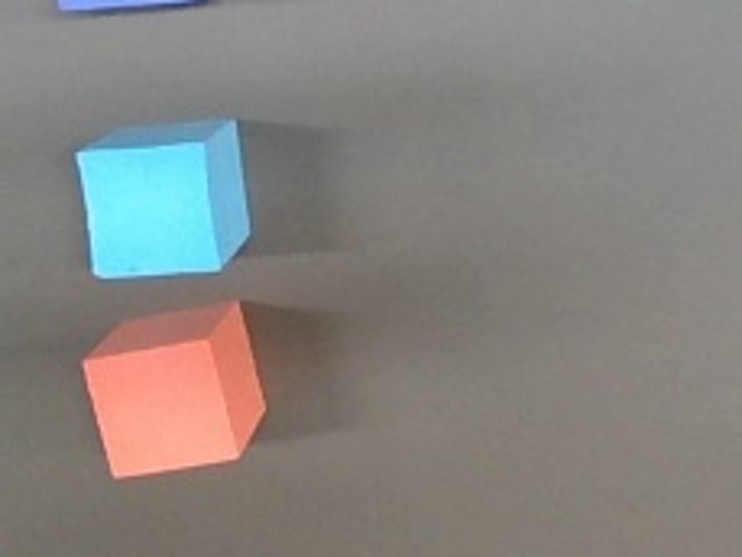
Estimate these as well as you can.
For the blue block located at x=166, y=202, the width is seventy-two millimetres.
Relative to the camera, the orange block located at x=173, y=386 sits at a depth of five hundred seventy-seven millimetres.
